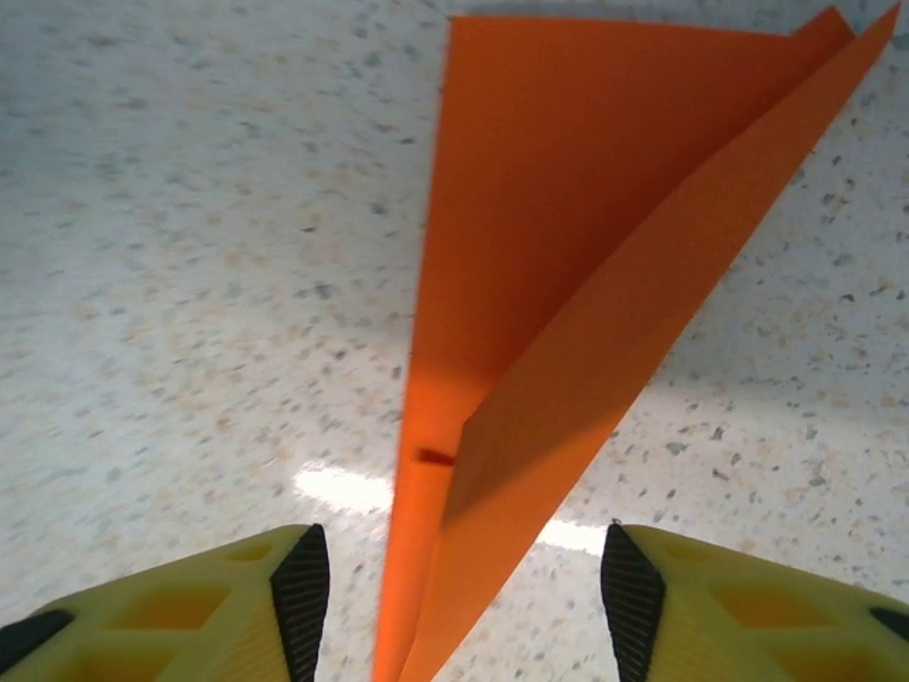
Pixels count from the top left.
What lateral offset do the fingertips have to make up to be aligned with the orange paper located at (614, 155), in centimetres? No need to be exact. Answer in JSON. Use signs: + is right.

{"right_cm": 3}

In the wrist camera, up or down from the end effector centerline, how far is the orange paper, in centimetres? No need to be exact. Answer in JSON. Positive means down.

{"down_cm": -6}

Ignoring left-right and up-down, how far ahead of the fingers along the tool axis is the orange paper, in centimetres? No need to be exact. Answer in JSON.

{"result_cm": 6}

